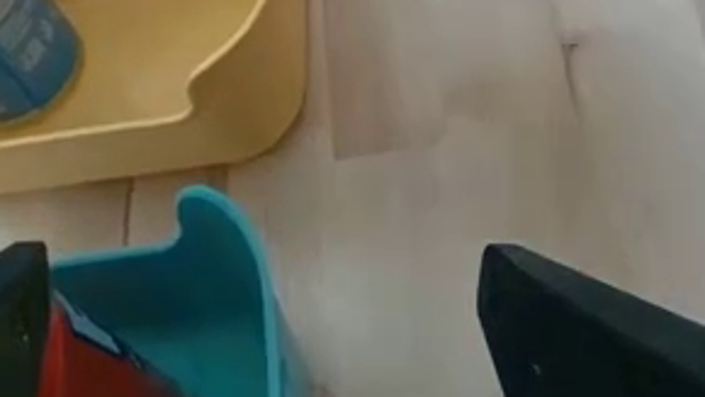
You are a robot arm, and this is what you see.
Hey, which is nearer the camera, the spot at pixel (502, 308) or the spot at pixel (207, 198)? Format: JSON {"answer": "spot at pixel (502, 308)"}
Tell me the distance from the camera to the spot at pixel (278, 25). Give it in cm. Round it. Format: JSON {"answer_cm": 27}
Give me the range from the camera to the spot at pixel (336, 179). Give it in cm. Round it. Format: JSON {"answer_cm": 31}
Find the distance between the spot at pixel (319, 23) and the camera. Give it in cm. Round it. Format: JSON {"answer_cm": 35}
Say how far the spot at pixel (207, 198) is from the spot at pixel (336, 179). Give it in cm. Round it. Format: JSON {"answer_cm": 10}
